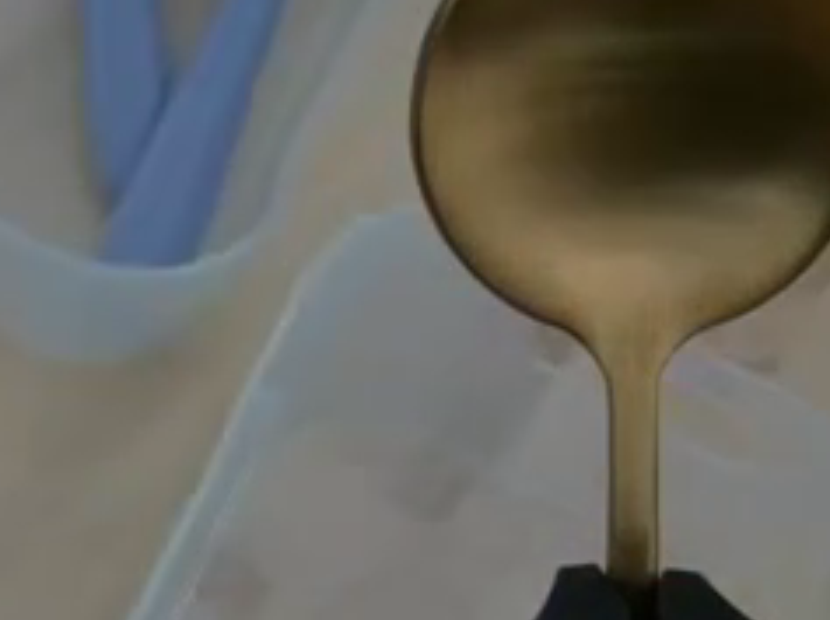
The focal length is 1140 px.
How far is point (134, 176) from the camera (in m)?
0.24
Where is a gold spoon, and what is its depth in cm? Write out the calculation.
Pixel: (646, 110)
Opposite edges: (409, 113), (772, 297)
Apparent size = √((772 - 409)² + (297 - 113)²) = 407 px
Actual size ≈ 3.6 cm
Depth = focal length · actual size / apparent size = 1140 · 3.6 / 407 = 10.1 cm
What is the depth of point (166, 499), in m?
0.23
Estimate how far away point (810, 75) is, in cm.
9.9
